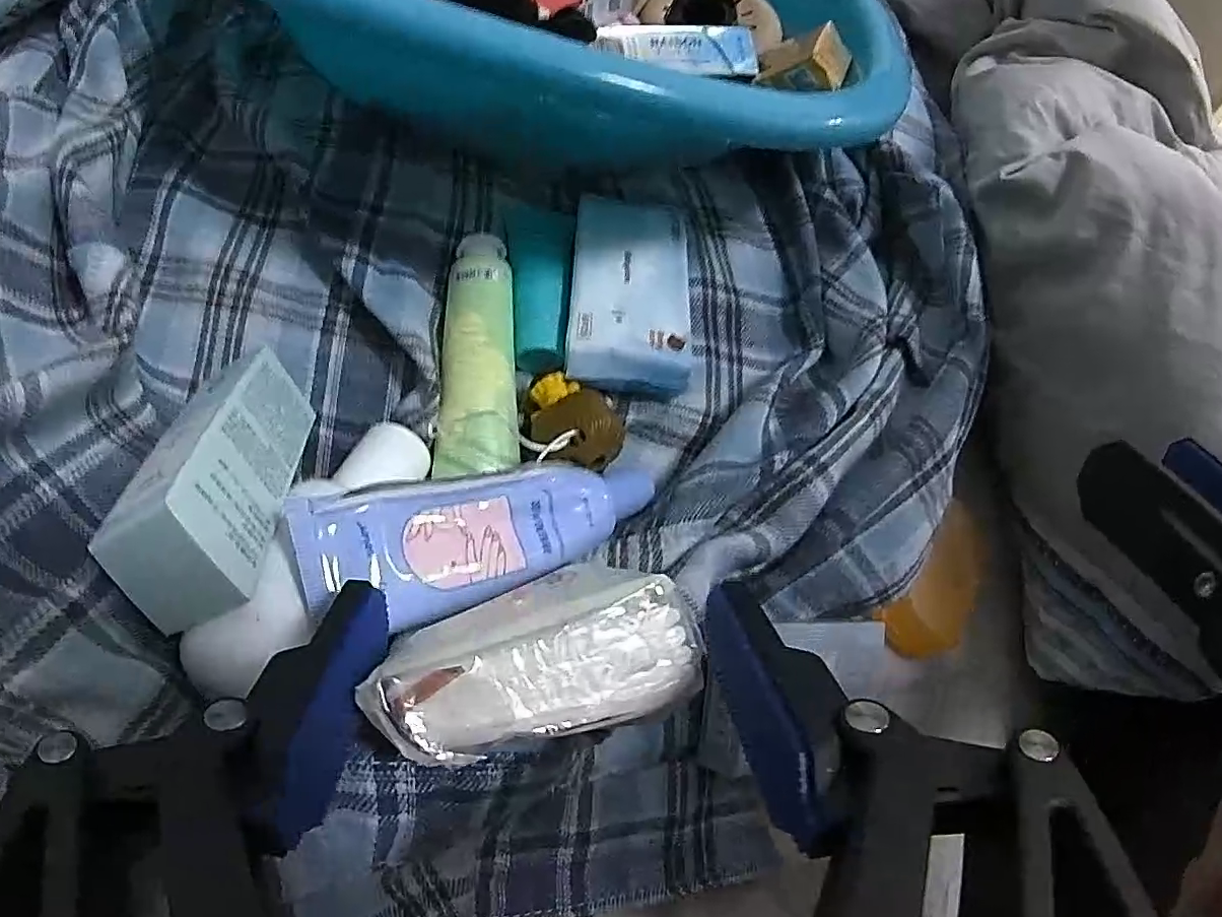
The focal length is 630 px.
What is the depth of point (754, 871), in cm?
15.8
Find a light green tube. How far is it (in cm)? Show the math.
Position in the image: (482, 365)
Edges: (439, 356), (515, 356)
Size in the image = 515 - 439 = 76 px
Real size ≈ 2.4 cm
Depth = focal length × real size / size in the image = 630 × 2.4 / 76 = 19.9 cm
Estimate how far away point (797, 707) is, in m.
0.076
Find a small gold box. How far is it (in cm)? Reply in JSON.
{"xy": [812, 60], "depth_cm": 21.0}
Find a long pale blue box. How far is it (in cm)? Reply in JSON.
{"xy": [680, 50], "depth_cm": 21.8}
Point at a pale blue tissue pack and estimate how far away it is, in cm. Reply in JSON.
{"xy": [629, 299], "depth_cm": 21.1}
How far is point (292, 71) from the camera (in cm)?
24.0
